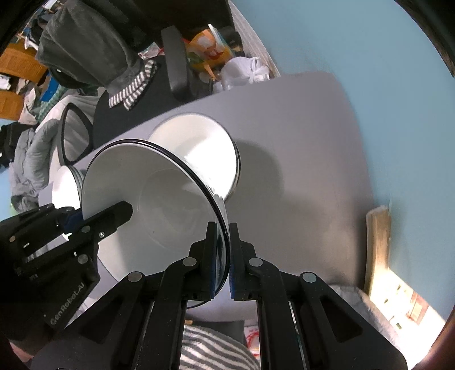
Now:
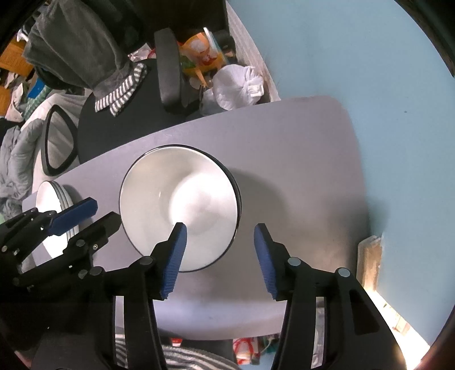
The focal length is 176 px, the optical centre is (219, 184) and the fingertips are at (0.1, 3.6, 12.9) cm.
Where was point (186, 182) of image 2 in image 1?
[193, 148]
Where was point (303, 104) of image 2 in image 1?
[299, 79]
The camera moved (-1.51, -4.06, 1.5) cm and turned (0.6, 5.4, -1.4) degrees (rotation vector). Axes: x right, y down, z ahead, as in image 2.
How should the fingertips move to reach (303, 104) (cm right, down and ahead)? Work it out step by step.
In image 1: (299, 79)
Lens distortion: too large to triangulate
Depth ≈ 20.8 cm
Right of the camera ≈ 11.8 cm
Down from the camera ≈ -11.3 cm
Offset = (right, down, depth) - fingertips = (11.8, -11.3, 20.8) - (0.1, 3.6, 12.9) = (11.7, -14.9, 7.9) cm
Between the fingers? no
